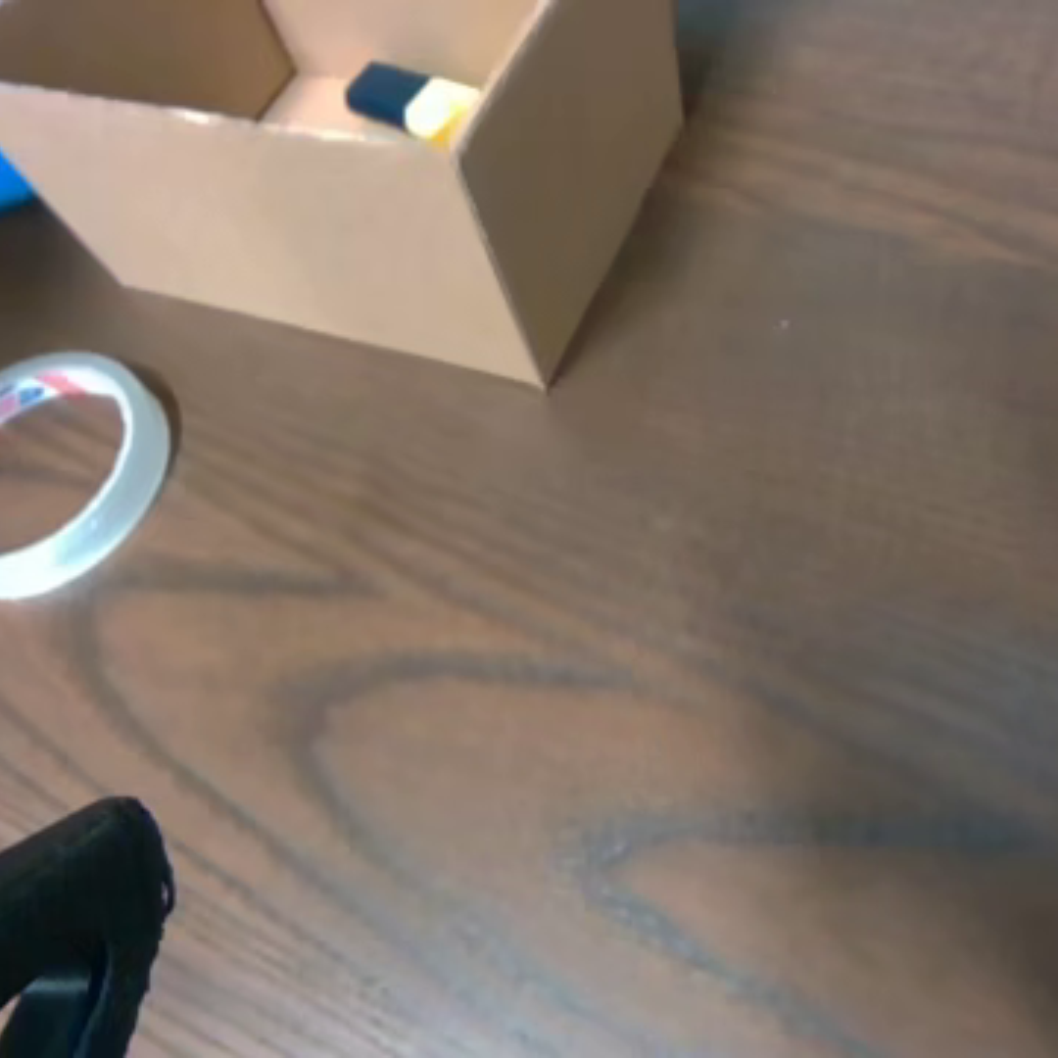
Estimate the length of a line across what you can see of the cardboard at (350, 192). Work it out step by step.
Real size ≈ 20.9 cm
Edge pixels: (39, 192), (645, 192)
Apparent size = 645 − 39 = 606 px
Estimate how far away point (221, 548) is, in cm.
31.2
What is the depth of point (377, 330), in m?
0.327
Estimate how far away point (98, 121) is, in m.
0.275
